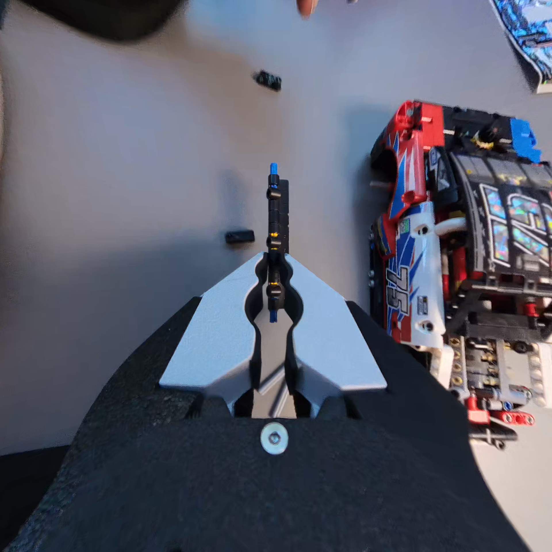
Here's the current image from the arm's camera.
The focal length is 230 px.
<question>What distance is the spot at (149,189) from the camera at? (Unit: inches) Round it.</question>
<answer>7 in.</answer>
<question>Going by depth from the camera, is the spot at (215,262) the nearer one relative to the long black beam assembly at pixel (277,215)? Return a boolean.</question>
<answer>False</answer>
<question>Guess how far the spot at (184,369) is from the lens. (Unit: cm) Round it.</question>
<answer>7 cm.</answer>
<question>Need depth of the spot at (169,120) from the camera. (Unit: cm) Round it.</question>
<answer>20 cm.</answer>
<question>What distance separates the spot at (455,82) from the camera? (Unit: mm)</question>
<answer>240 mm.</answer>
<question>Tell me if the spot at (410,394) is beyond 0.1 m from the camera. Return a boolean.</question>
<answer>False</answer>
